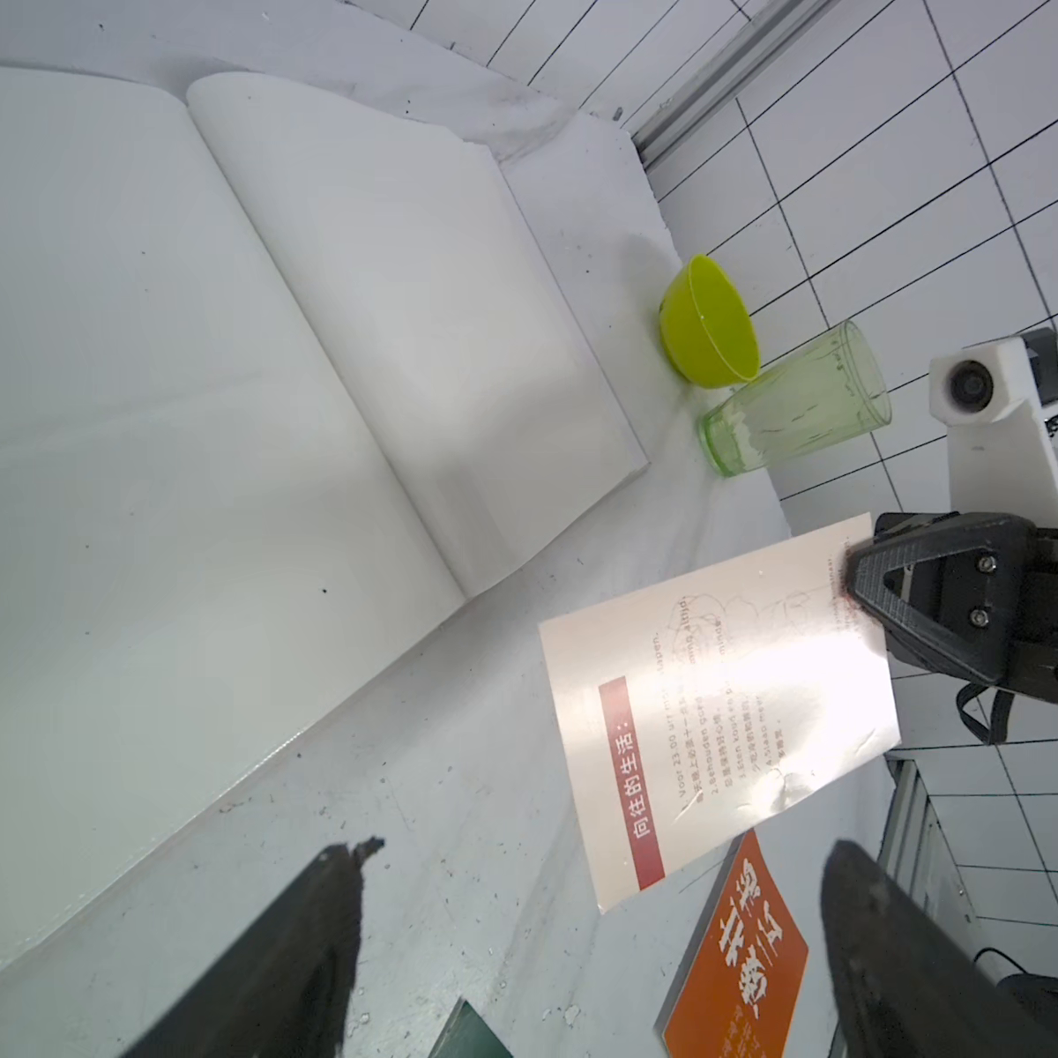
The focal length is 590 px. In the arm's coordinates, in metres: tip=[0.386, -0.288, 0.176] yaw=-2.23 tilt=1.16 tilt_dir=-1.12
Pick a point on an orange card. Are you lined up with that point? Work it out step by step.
Orange card: pixel (734, 1004)
Spot straight below the gripper: (227, 871)
Offset right in the image ~ 0.292 m
Offset up in the image ~ -0.063 m
Image right, in the arm's axes = (cos(yaw), sin(yaw)) = (cos(-2.23), sin(-2.23)) = (-0.612, -0.790)
Image up, in the arm's axes = (-sin(yaw), cos(yaw)) = (0.790, -0.612)
Move = offset right * image right + offset up * image up = 0.292 * (-0.612, -0.790) + (-0.063) * (0.790, -0.612) = (-0.228, -0.192) m
Target = tip + move = (0.386, -0.288) + (-0.228, -0.192) = (0.158, -0.480) m
Length of the move = sqrt((-0.228)**2 + (-0.192)**2) = 0.298 m
Lined up (within 0.02 m)? 0.298 >= 0.02, so no
